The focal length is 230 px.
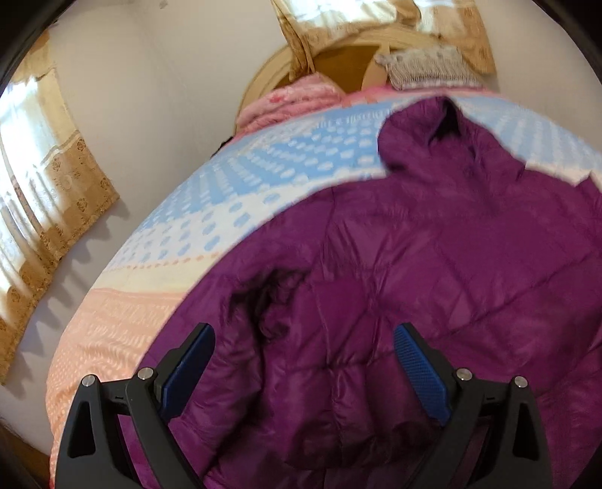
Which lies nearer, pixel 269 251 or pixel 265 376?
pixel 265 376

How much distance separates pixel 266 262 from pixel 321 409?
0.365 feet

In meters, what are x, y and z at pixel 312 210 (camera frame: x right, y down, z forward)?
(0.009, -0.051, 0.236)

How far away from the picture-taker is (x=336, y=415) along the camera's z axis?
0.339 feet

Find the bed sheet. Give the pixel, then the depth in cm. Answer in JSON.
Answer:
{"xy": [233, 196], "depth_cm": 44.3}

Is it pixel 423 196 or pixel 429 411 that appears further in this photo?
pixel 423 196

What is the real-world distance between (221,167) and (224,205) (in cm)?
38.6

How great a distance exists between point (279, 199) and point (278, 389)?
292mm

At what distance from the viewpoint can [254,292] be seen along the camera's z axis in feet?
0.534

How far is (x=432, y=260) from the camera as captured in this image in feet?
0.513

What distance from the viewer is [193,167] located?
1.829 metres

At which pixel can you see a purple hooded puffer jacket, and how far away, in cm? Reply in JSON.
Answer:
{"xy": [433, 271], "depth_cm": 15.0}

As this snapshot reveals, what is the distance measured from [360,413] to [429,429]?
0.130ft

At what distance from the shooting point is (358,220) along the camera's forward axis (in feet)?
0.658

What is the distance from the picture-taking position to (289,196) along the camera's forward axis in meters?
0.350

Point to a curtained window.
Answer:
(41, 181)

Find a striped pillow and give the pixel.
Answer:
(429, 68)

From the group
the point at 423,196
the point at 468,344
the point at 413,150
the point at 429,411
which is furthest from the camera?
the point at 413,150

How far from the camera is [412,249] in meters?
0.168

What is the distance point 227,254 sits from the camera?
0.236 m

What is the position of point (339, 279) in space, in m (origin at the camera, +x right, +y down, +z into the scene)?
(0.024, 0.014, 0.158)
